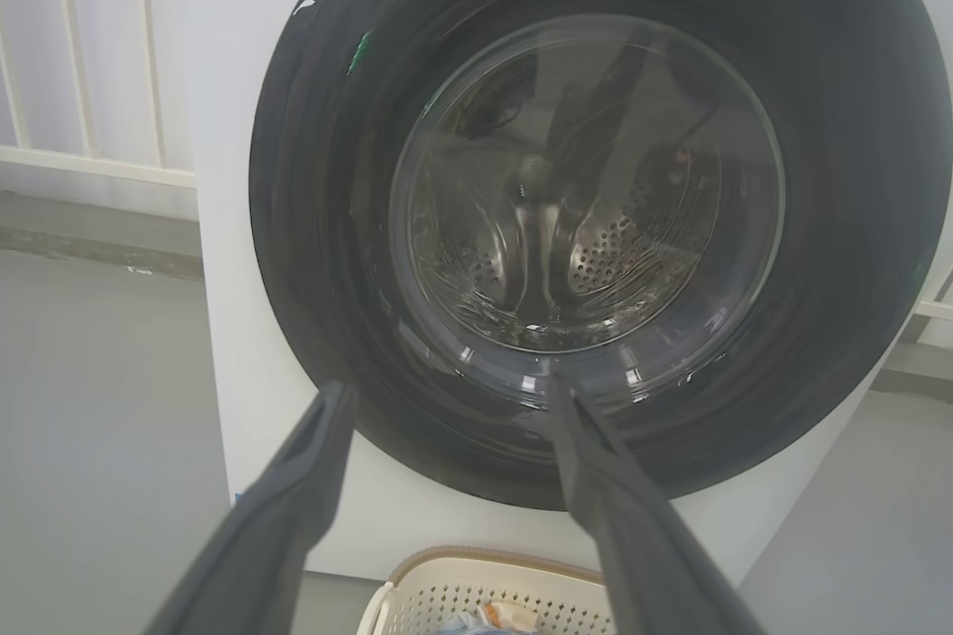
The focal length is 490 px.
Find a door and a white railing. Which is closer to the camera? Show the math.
Door: pixel (307, 206), depth: about 34.0 cm
White railing: pixel (24, 150), depth: about 114.1 cm
Compare the depths: 34.0 < 114.1
Closer: door
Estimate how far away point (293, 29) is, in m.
0.289
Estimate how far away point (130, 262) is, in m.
1.196
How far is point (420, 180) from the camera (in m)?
0.376
